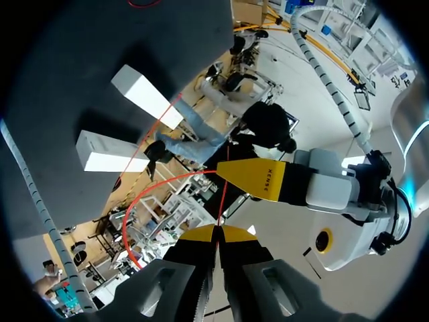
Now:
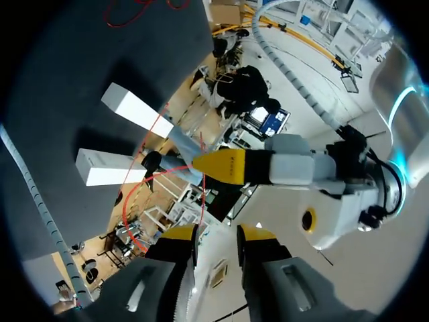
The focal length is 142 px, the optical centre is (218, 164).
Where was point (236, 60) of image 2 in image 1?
[251, 59]
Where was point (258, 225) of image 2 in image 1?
[251, 228]
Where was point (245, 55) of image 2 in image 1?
[261, 56]
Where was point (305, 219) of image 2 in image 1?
[320, 239]
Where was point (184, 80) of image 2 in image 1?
[198, 72]
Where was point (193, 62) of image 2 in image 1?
[210, 56]
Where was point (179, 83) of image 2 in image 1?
[194, 75]
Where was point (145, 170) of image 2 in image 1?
[147, 160]
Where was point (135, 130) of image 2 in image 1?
[142, 117]
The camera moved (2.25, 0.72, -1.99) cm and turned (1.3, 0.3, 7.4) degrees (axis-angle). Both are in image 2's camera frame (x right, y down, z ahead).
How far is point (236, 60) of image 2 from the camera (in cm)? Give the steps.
Same point in image 1: (251, 59)
Lens distortion: too large to triangulate
Estimated depth ≈ 214.1 cm
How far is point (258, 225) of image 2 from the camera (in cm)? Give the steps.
Same point in image 1: (251, 228)
Lens distortion: too large to triangulate
Estimated depth ≈ 364.6 cm
